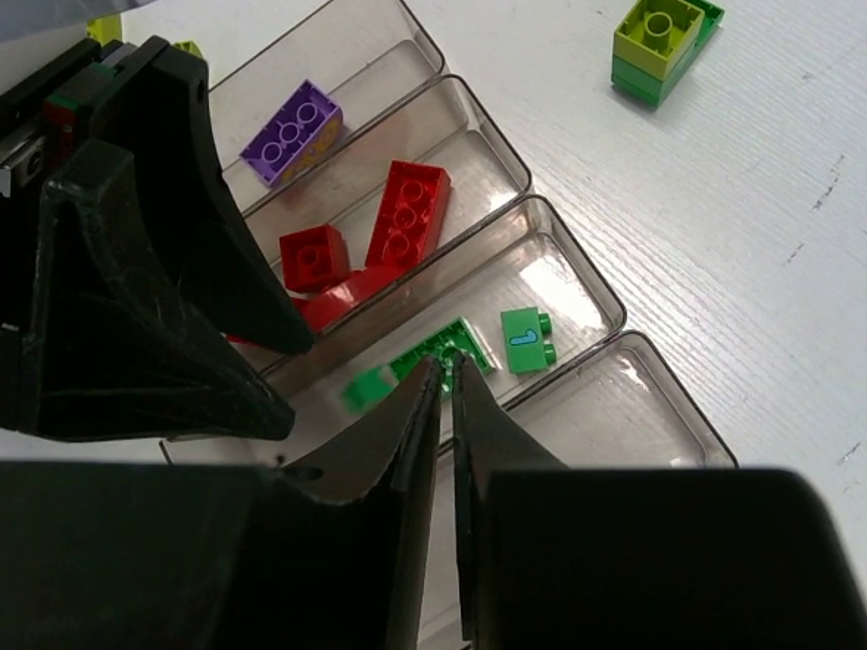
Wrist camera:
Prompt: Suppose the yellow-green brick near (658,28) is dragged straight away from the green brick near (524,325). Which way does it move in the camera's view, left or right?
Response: Right.

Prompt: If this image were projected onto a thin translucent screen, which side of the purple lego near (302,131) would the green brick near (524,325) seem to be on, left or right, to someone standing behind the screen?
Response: Left.

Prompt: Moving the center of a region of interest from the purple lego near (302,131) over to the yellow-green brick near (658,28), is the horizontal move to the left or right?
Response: Right.

